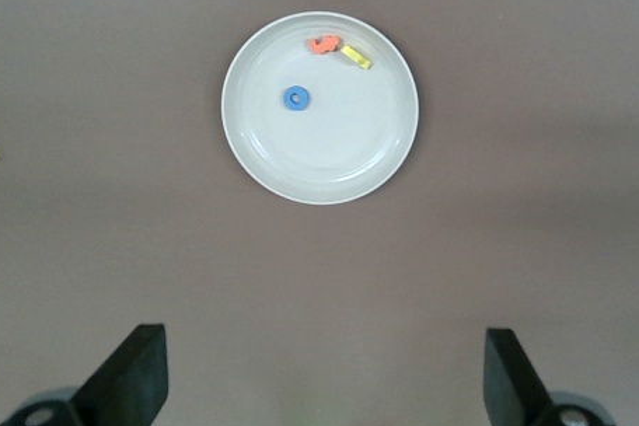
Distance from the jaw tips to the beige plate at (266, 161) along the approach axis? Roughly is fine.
418 millimeters

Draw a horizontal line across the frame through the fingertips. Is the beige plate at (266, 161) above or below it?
Above

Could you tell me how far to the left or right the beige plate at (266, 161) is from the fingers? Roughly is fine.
Left 91 millimeters

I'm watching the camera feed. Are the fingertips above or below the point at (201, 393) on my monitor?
Above

